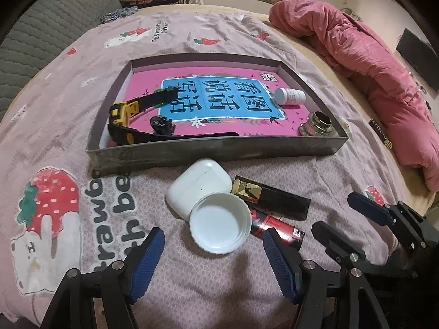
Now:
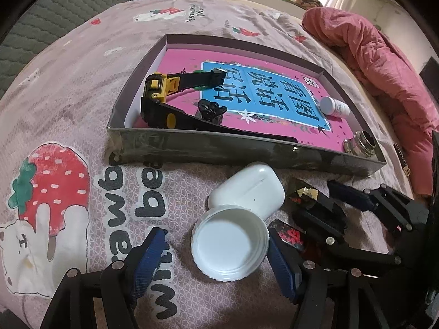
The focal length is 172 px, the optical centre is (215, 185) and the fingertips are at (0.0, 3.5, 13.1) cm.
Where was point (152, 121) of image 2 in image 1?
[118, 140]
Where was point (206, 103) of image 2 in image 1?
[156, 119]
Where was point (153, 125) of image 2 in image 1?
[120, 143]
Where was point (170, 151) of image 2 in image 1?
[135, 161]
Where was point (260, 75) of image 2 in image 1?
[214, 81]
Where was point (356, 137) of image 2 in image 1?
[308, 119]
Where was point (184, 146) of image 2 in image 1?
[144, 156]
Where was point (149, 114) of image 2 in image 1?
[114, 136]
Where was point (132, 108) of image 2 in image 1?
[104, 132]
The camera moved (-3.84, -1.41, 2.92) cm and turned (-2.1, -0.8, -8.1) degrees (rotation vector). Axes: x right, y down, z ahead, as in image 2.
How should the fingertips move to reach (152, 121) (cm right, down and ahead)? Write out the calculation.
Match in image 1: (118, 140)
Lens distortion: too large to triangulate
Depth: about 11.5 cm
Right of the camera: about -4.6 cm
Down from the camera: about -4.7 cm
From the fingertips = (right, down, depth) - fingertips = (-4.6, -4.7, 11.5) - (0.0, 3.5, 13.1) = (-4.6, -8.2, -1.6) cm
Would the fingertips close on that exact spot? no
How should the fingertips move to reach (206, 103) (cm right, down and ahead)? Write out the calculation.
Match in image 1: (156, 119)
Lens distortion: too large to triangulate
Depth: about 12.5 cm
Right of the camera: about -0.7 cm
Down from the camera: about -6.5 cm
From the fingertips = (right, down, depth) - fingertips = (-0.7, -6.5, 12.5) - (0.0, 3.5, 13.1) = (-0.7, -10.0, -0.6) cm
Would the fingertips close on that exact spot? no
